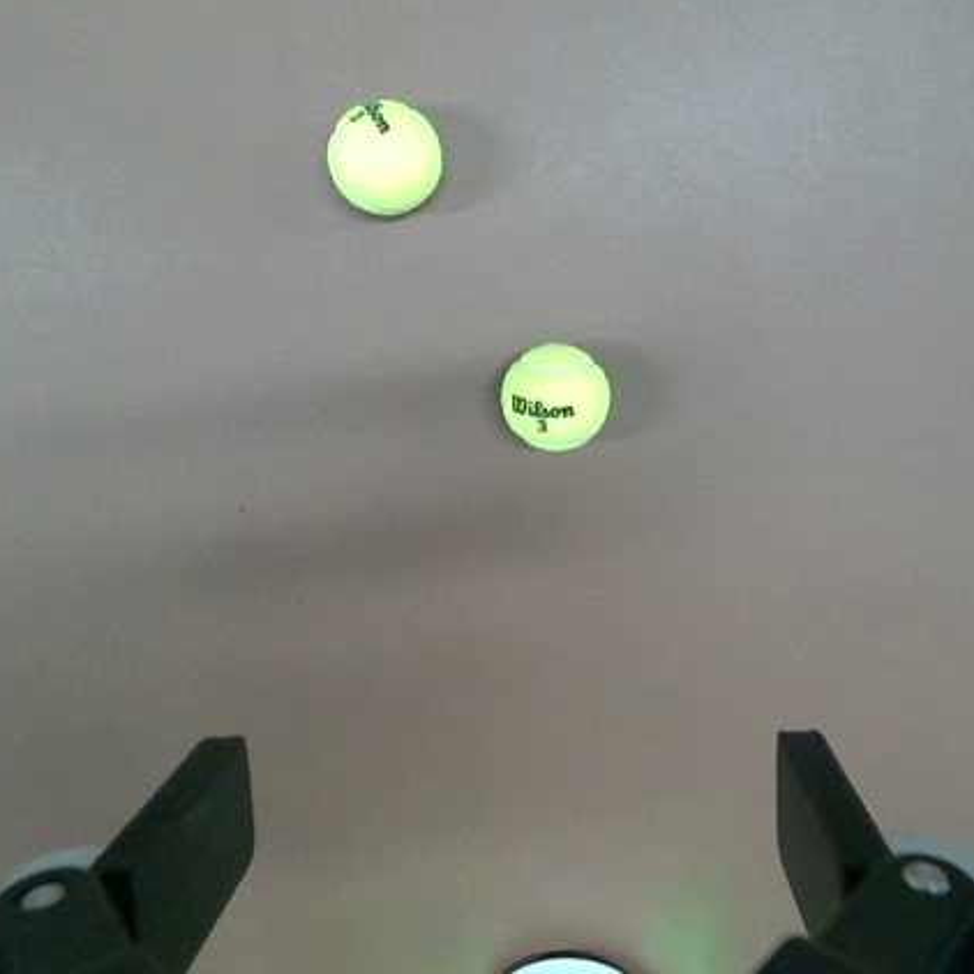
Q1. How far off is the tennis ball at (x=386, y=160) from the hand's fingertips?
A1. around 16.7 in

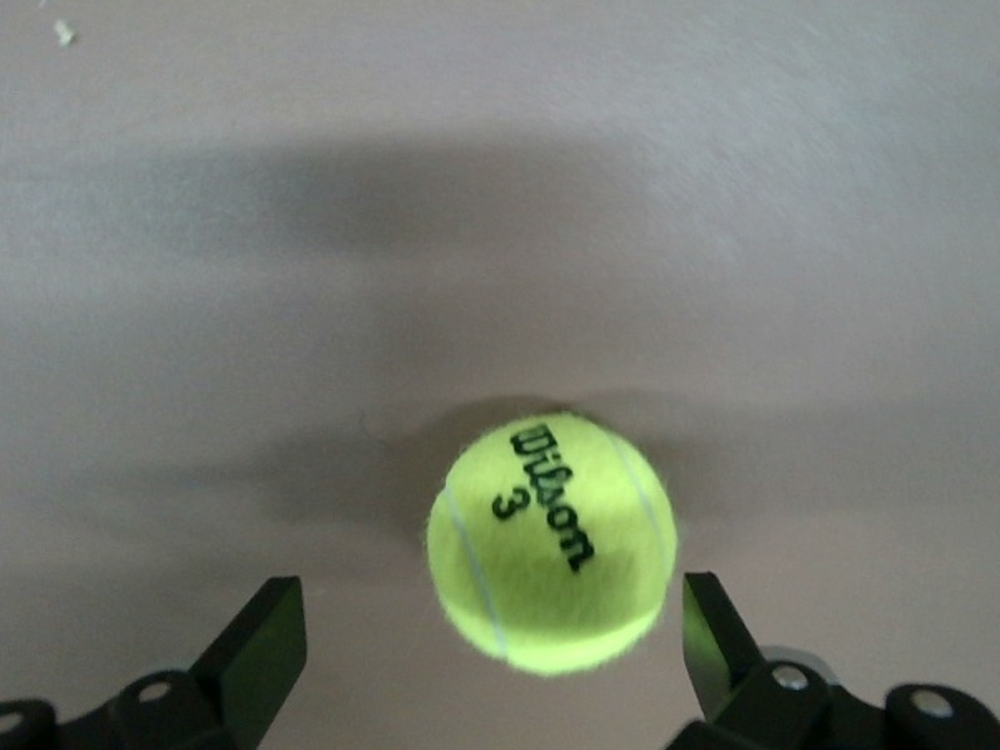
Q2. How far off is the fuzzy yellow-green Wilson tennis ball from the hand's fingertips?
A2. around 1.0 in

